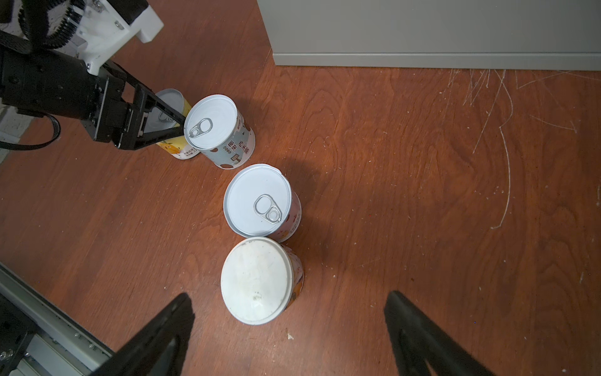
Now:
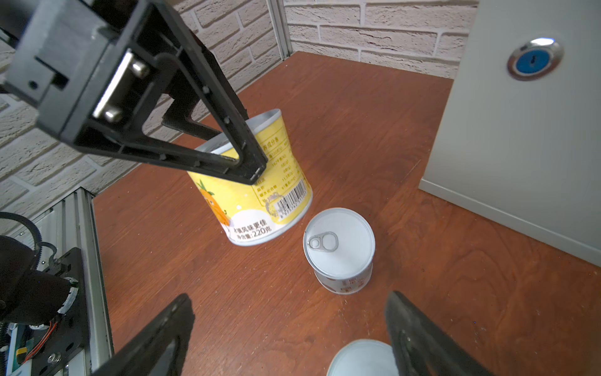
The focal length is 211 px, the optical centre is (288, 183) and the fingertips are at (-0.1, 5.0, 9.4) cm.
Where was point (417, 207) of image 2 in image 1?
[277, 80]
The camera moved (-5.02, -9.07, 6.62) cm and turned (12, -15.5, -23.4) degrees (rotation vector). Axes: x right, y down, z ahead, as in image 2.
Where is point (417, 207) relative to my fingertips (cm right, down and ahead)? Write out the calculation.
In image 1: (277, 80)
Lens distortion: small, but non-square pixels can throw off triangulation
Estimated depth ≈ 28.7 cm
Right of the camera ≈ 17.6 cm
Down from the camera ≈ 3.1 cm
Offset = (right, down, depth) - fingertips = (17.6, 3.1, 28.7) - (-0.1, 5.0, 9.4) = (17.7, -1.9, 19.3) cm
Would the fingertips close on that exact spot? no
